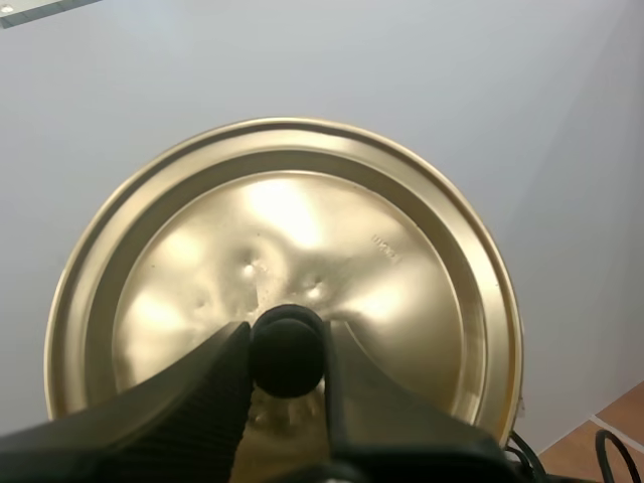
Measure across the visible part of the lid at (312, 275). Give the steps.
Real span ≈ 15.8 cm
Endpoints: (69, 261), (511, 287)
Span in the image = sqrt((511 - 69)^2 + (287 - 261)^2) = 443 px
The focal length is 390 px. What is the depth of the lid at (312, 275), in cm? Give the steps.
Distance from the camera = focal length * real span / span in the image = 390 * 15.8 / 443 = 13.9 cm
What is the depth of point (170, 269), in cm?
14.6
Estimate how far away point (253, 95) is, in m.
0.407
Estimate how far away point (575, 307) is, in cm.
60.1
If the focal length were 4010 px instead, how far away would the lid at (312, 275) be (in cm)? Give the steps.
Distance from the camera = focal length * real span / span in the image = 4010 * 15.8 / 443 = 143.0 cm
